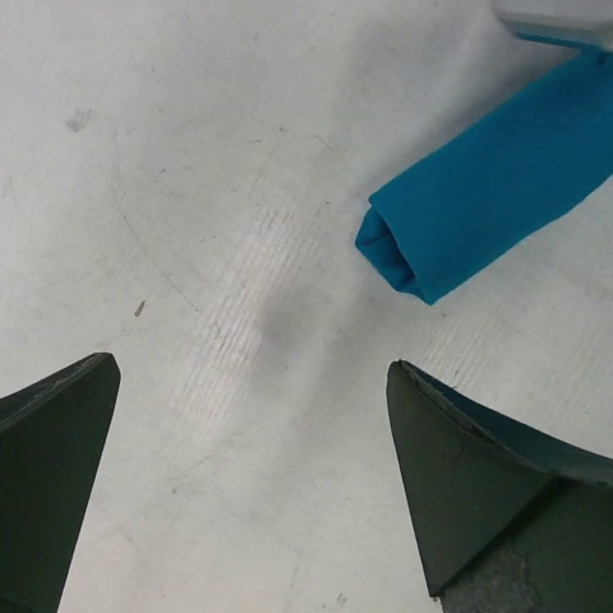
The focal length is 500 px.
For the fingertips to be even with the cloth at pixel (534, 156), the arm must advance 13 cm.
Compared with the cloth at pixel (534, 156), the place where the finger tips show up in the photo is lower.
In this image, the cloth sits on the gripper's right.
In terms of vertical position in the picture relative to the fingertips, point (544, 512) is further down.
